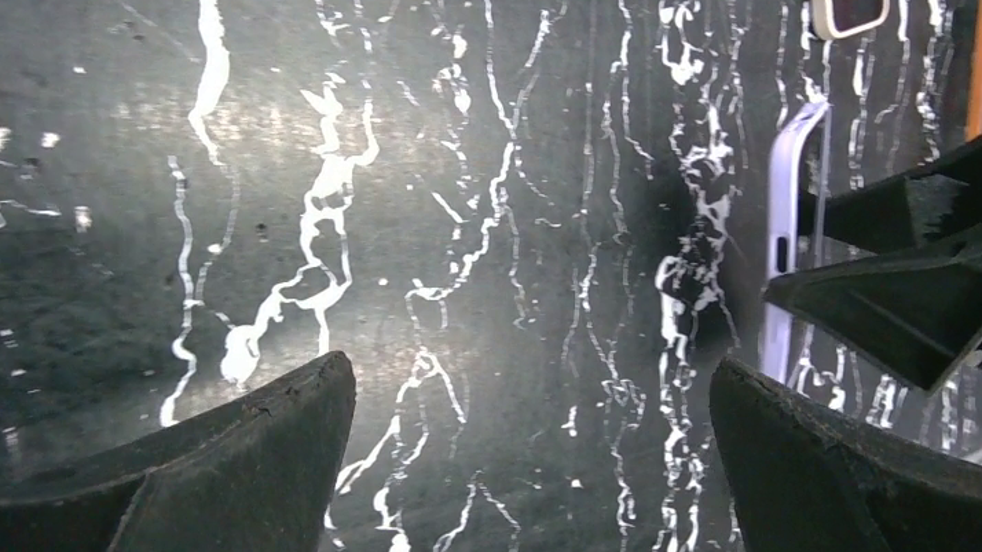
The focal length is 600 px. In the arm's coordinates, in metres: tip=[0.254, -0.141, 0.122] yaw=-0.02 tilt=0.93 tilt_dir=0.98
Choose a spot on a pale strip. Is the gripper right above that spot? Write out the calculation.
Pale strip: pixel (787, 233)
Going straight down, the gripper lands at: (372, 307)
Offset right in the image ≈ 0.164 m
Offset up in the image ≈ 0.028 m
Image right, in the arm's axes = (cos(yaw), sin(yaw)) = (cos(-0.02), sin(-0.02)) = (1.000, -0.020)
Image up, in the arm's axes = (-sin(yaw), cos(yaw)) = (0.020, 1.000)
Move = offset right · image right + offset up · image up = 0.164 · (1.000, -0.020) + 0.028 · (0.020, 1.000) = (0.165, 0.025) m
Goal = tip + move = (0.254, -0.141) + (0.165, 0.025) = (0.419, -0.116) m
Length of the move = √(0.165² + 0.025²) = 0.167 m
Lined up (within 0.02 m)? 0.167 ≥ 0.02, so no
